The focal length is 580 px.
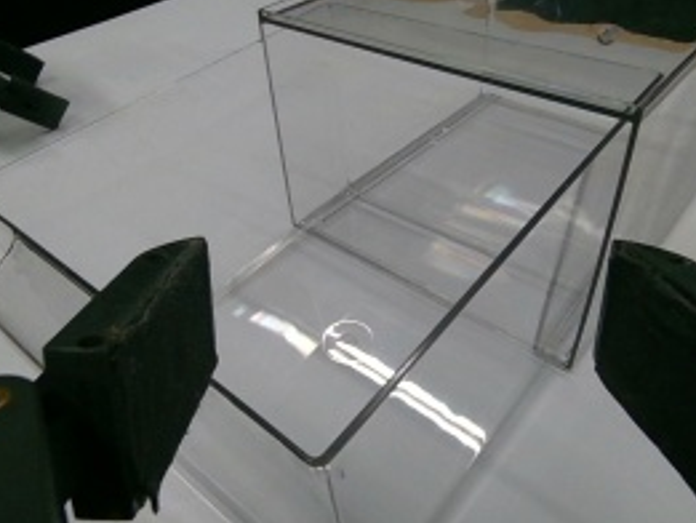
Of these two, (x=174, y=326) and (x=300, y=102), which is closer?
(x=174, y=326)

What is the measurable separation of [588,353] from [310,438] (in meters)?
0.116

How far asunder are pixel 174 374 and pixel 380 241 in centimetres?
21.6

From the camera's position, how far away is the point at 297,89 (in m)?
0.250

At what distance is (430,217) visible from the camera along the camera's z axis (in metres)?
0.293

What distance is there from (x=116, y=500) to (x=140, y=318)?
0.022 meters

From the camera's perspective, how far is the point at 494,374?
229mm

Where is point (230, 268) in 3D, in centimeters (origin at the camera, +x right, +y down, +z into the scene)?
(-5.8, 0.3, 28.9)

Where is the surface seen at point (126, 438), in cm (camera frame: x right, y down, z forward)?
(-2.6, 2.1, 7.0)

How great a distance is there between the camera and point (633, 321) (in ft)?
0.293

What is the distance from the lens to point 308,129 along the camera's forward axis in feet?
0.866

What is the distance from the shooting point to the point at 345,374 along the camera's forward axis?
236 millimetres

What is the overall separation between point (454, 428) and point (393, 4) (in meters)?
0.193

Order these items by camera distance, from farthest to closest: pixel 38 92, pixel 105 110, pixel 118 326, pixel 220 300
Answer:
pixel 105 110 → pixel 38 92 → pixel 220 300 → pixel 118 326

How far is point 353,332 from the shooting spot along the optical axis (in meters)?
0.253

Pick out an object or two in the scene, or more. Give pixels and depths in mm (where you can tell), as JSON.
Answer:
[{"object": "box shell", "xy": [542, 57]}, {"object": "empty drawer", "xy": [326, 348], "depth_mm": 247}]

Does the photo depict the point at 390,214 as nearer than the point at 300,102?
No

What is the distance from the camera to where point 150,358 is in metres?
0.075
